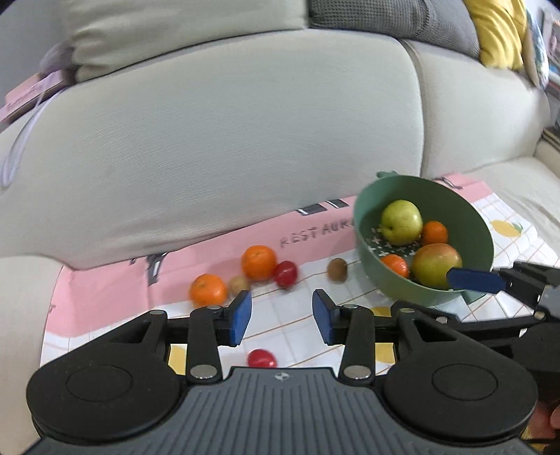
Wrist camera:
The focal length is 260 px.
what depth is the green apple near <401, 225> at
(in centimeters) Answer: approx. 32.7 cm
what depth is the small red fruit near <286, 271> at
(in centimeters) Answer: approx. 32.3 cm
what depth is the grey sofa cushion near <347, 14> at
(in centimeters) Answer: approx. 34.7 cm
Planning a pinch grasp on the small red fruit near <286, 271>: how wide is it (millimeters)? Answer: approx. 30 mm
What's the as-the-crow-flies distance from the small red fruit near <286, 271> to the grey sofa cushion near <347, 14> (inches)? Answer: approx. 18.3 in
